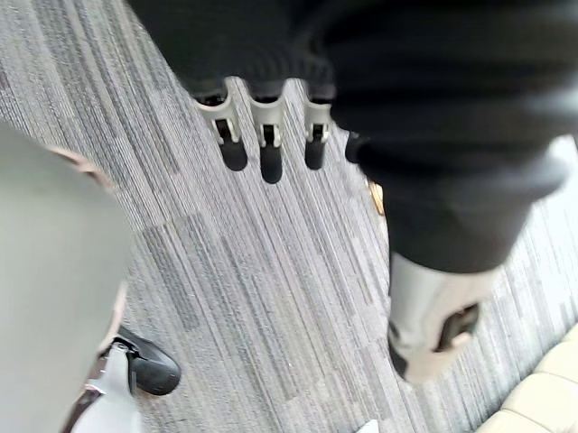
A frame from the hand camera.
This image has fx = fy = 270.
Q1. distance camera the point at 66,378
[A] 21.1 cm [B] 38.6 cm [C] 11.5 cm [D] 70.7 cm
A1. C

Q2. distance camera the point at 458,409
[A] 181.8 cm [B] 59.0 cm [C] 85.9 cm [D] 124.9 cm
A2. C

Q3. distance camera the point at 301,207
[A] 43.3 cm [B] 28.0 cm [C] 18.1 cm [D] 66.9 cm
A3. D

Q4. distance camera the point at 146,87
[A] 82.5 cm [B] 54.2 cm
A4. B

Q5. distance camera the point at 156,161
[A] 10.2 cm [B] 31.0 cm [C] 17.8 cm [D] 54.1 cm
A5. D

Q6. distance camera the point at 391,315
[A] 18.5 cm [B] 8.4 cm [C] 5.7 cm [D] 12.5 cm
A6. B

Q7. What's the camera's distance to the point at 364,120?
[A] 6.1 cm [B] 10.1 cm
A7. A

